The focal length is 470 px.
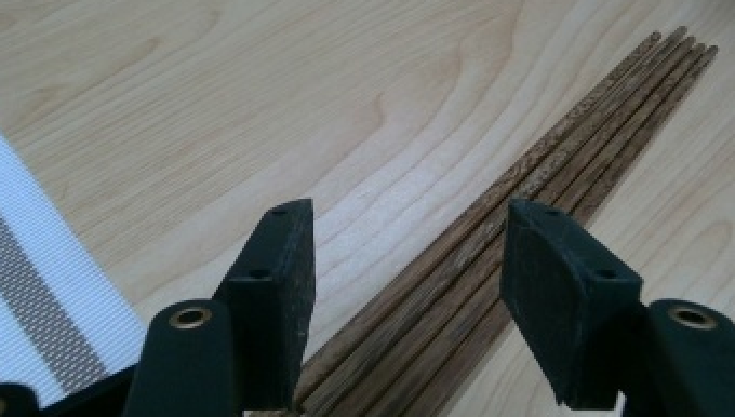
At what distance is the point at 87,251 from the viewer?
151mm

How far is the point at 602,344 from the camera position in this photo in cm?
7.2

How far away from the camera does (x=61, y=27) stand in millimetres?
215

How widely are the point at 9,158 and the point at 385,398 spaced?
160 millimetres

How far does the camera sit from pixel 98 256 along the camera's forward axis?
15.1 cm

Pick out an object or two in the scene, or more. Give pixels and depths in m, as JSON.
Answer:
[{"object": "chopsticks", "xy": [554, 156], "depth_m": 0.177}]

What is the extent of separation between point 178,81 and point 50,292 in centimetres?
9.9

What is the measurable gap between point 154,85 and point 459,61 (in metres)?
0.133

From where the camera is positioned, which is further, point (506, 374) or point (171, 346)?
point (506, 374)

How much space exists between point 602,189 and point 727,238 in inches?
1.85

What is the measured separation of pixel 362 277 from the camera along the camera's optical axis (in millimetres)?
151

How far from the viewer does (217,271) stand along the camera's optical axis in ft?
0.492

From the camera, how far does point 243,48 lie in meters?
0.212

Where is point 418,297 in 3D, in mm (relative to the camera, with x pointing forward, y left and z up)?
(142, -15, -27)

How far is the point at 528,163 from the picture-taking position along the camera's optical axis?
176mm

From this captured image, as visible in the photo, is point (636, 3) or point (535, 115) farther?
point (636, 3)

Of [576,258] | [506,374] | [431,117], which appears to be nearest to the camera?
[576,258]

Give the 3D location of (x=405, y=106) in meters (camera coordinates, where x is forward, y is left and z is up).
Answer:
(0.196, -0.016, 0.042)
